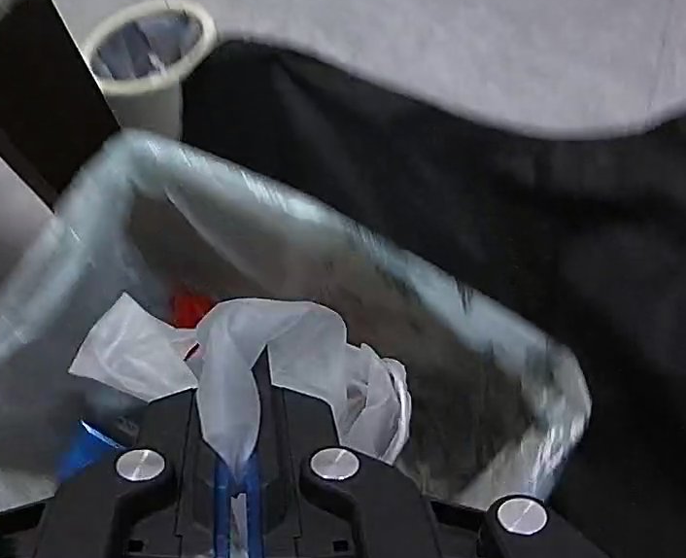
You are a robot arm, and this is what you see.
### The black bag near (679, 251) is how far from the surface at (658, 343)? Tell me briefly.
Best guess: 5.1cm.

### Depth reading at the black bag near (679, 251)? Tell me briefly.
29.1cm.

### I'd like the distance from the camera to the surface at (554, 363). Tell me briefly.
23.3cm.

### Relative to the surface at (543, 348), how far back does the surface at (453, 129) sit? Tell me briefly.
Around 16.9cm, I think.

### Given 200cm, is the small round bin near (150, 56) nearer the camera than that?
Yes

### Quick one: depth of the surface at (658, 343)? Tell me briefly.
Somewhere near 28.4cm.

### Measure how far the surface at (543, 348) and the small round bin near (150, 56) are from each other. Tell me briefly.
~85.9cm

